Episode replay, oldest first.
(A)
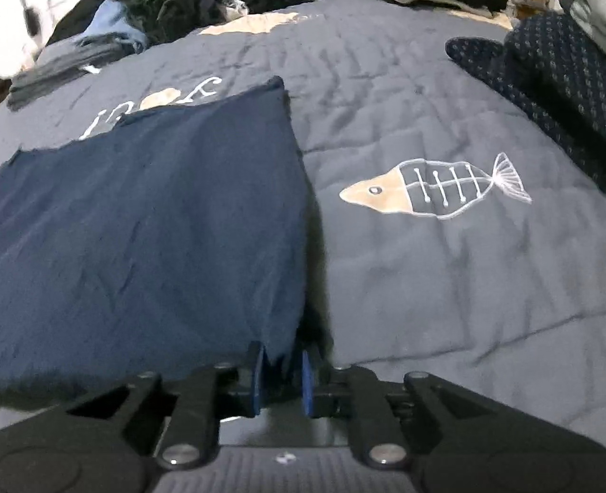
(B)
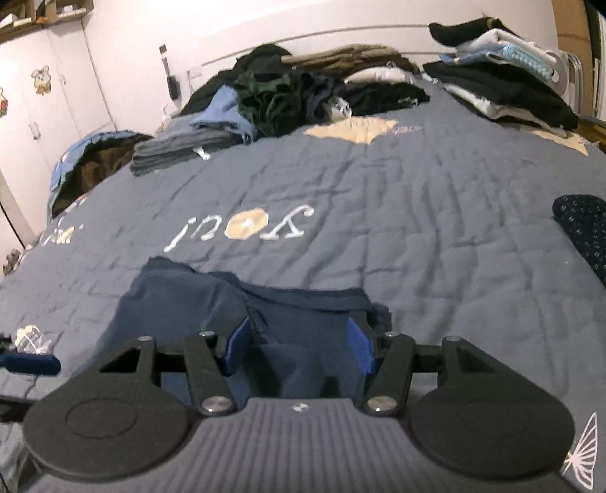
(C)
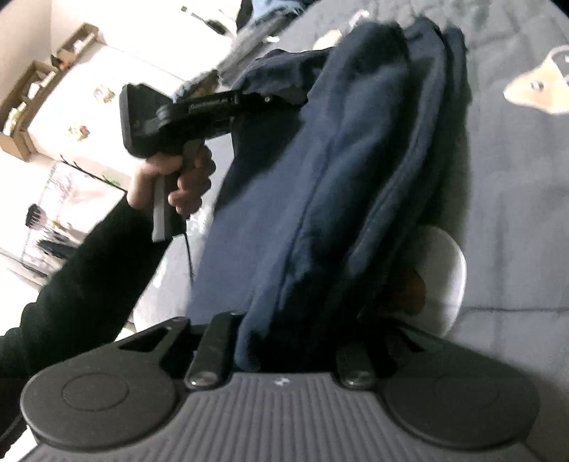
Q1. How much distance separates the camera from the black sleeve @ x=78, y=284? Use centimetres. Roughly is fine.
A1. About 24 cm.

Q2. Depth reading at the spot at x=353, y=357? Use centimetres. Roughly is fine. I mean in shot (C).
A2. About 6 cm.

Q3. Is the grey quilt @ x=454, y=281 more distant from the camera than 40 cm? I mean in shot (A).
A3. No.

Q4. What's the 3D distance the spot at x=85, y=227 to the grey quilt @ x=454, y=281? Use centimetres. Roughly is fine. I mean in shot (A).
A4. About 24 cm.

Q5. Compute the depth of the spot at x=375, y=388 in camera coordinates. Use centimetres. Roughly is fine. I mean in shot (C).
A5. About 5 cm.

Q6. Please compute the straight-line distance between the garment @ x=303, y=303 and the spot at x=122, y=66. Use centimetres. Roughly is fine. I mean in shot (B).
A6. About 249 cm.

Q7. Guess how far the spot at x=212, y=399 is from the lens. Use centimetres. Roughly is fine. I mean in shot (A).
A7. About 8 cm.

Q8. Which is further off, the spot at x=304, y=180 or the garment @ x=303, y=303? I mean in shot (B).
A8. The spot at x=304, y=180.

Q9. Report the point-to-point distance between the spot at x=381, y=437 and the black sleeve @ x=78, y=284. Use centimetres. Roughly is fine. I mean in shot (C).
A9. About 33 cm.

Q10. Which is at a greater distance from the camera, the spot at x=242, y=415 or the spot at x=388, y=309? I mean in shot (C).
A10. The spot at x=388, y=309.

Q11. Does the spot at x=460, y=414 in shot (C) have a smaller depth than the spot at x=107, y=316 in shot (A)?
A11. Yes.

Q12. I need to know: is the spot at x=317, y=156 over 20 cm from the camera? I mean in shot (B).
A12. Yes.

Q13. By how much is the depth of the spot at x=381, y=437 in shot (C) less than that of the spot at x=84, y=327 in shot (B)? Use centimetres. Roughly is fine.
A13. 22 cm.

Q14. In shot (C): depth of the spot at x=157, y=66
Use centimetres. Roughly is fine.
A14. About 189 cm.

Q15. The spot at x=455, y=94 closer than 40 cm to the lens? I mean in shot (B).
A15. No.

